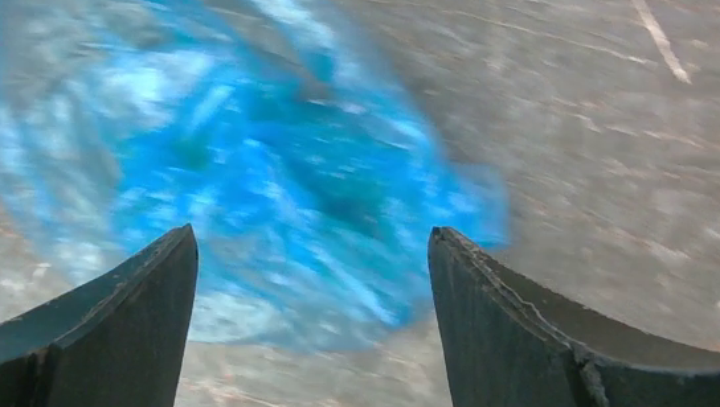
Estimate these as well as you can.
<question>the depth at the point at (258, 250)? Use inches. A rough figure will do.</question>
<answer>11</answer>
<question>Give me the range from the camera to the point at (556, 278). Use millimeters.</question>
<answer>315</answer>
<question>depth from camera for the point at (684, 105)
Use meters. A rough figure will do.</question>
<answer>0.32</answer>
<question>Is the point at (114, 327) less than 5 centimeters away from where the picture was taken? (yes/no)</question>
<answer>No.</answer>
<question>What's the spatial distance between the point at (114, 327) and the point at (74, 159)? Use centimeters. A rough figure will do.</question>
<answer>21</answer>
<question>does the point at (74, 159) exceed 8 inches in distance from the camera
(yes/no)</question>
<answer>Yes.</answer>
